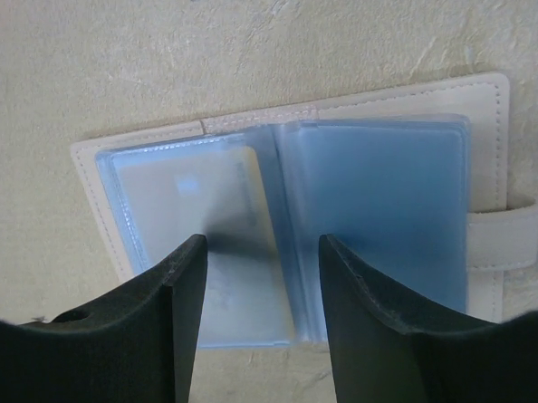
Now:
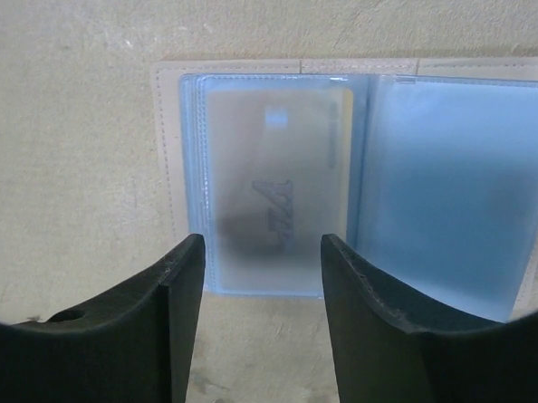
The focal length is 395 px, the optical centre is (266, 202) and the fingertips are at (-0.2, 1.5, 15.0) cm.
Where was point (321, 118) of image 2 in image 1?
[230, 178]
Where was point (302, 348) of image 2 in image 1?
[277, 375]
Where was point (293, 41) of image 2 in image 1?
[191, 103]
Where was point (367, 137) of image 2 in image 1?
[285, 182]
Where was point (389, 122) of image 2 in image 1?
[299, 172]
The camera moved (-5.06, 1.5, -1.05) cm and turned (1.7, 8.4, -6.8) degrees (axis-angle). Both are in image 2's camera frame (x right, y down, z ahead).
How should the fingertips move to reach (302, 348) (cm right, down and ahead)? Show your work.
Match in image 1: (277, 375)
Lens distortion: small
With the camera's turn undone = (277, 375) rotated by (-1.7, -8.4, 6.8) degrees = (197, 388)
Parallax in x = 197 - 302 = -105 px
Pixels from centre = 197 - 266 = -69 px
Depth = (focal length × move right - pixels from centre × move ahead) / parallax = (395 × (-5.06) - (-69) × (-1.05)) / (-105) = (-1998.7 - 72.45) / (-105) = -2071.15 / (-105) = 19.7 cm
Right of the camera = (x - centre x) × depth / focal length = (302 - 266) × 19.7 / 395 = 1.8 cm
Down from the camera = (y - centre y) × depth / focal length = (348 - 202) × 19.7 / 395 = 7.3 cm
From the fingertips = (right, down, depth) - fingertips = (1.8, 7.3, 19.7) - (-0.2, 1.5, 15.0) = (2.0, 5.8, 4.7) cm
Between the fingers? no
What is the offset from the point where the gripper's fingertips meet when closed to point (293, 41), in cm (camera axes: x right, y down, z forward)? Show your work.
Match in image 1: (191, 103)
Lens distortion: small
With the camera's turn undone = (191, 103) rotated by (-1.7, -8.4, 6.8) degrees = (142, 100)
Parallax in x = 142 - 293 = -151 px
Pixels from centre = 142 - 266 = -124 px
Depth = (focal length × move right - pixels from centre × move ahead) / parallax = (395 × (-5.06) - (-124) × (-1.05)) / (-151) = (-1998.7 - 130.2) / (-151) = -2128.9 / (-151) = 14.1 cm
Right of the camera = (x - centre x) × depth / focal length = (293 - 266) × 14.1 / 395 = 1.0 cm
Down from the camera = (y - centre y) × depth / focal length = (41 - 202) × 14.1 / 395 = -5.7 cm
From the fingertips = (right, down, depth) - fingertips = (1.0, -5.7, 14.1) - (-0.2, 1.5, 15.0) = (1.2, -7.2, -0.9) cm
Between the fingers? no
